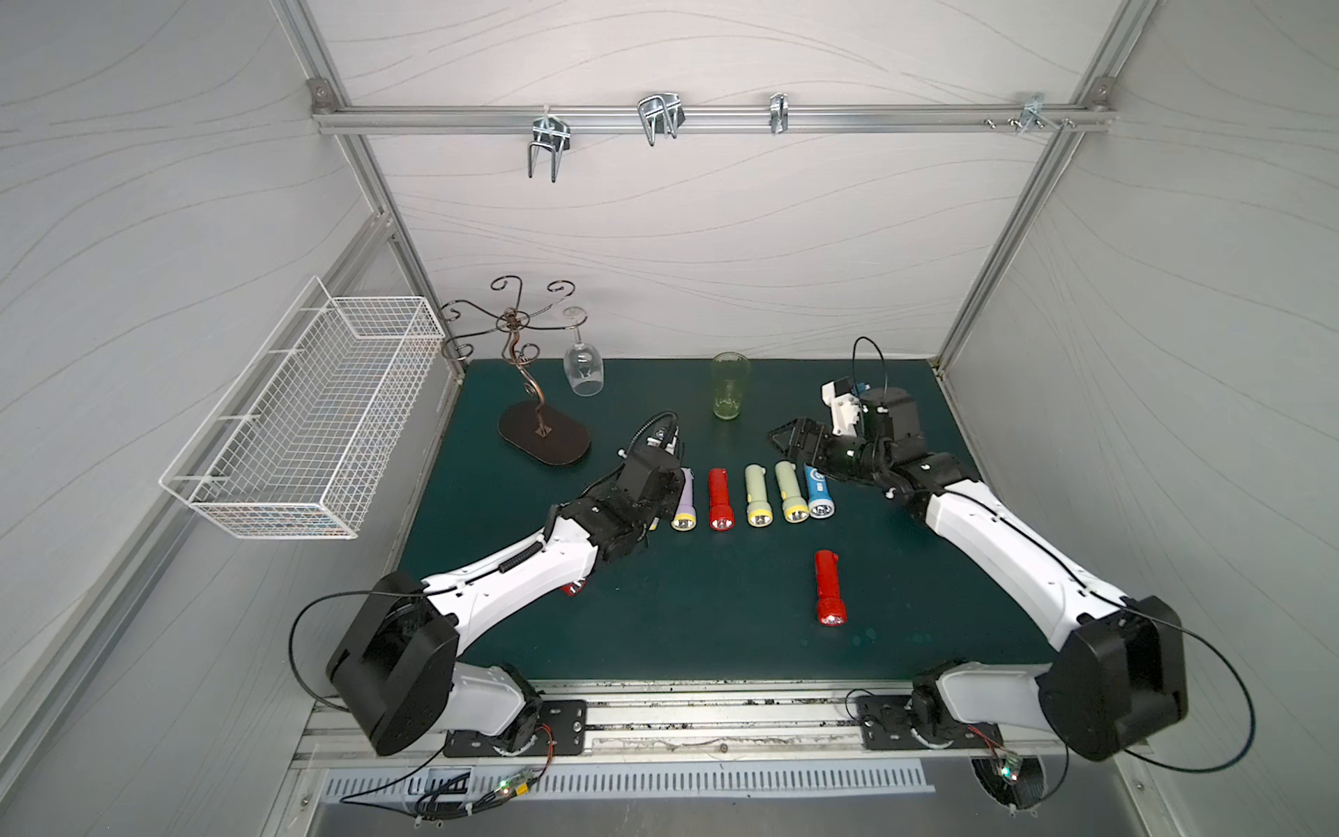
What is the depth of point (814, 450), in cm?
71.8
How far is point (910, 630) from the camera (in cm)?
85.4
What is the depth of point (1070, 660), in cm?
42.6
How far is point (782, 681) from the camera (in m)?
0.820
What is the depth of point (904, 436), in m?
0.630
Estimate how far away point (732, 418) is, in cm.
113.4
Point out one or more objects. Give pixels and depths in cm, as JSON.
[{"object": "metal wine glass rack", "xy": [515, 323], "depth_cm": 86.4}, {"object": "clear wine glass", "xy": [585, 364], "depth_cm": 91.5}, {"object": "green glass tumbler", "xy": [728, 370], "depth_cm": 106.0}]
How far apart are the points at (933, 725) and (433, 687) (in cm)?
62.0
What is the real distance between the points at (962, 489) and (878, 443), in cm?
11.0
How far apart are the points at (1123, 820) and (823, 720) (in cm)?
41.4
